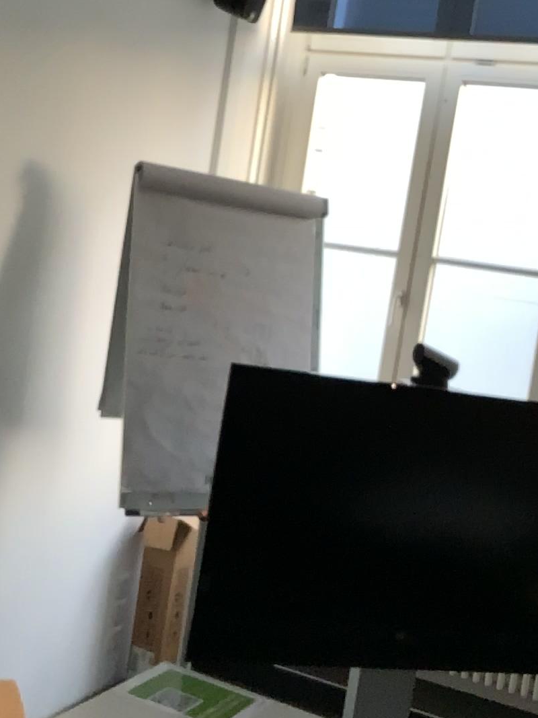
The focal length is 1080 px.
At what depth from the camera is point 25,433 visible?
11.4ft

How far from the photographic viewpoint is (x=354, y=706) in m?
3.15

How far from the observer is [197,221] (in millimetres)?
3446

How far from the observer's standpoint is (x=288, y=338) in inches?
142

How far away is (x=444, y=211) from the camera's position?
4431 mm

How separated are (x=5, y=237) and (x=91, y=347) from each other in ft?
1.96

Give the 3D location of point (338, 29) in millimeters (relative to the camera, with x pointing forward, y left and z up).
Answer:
(4479, -292, 1377)

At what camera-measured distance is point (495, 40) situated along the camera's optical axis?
4065 mm

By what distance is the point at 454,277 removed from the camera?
14.6 ft

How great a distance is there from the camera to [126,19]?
351cm

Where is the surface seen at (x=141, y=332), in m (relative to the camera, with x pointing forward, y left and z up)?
(3.31, 0.39, 0.08)

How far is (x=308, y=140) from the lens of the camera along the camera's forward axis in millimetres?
4783

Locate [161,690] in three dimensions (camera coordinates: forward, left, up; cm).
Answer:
(237, 23, -72)
